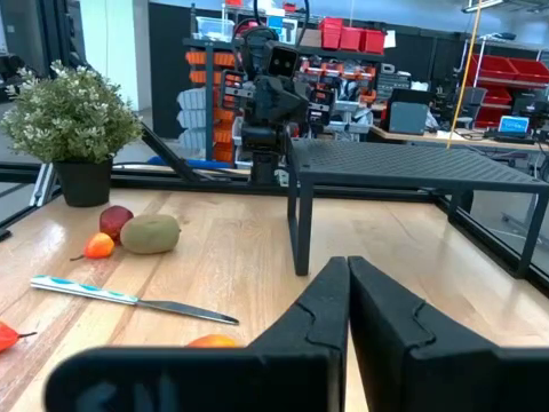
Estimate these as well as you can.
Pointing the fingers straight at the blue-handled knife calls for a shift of 30 centimetres left and 16 centimetres down.
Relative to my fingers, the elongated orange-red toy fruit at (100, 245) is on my left.
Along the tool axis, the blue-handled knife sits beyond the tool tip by 24 centimetres.
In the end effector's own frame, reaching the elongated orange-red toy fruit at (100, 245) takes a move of 27 centimetres left, 15 centimetres down and 31 centimetres forward.
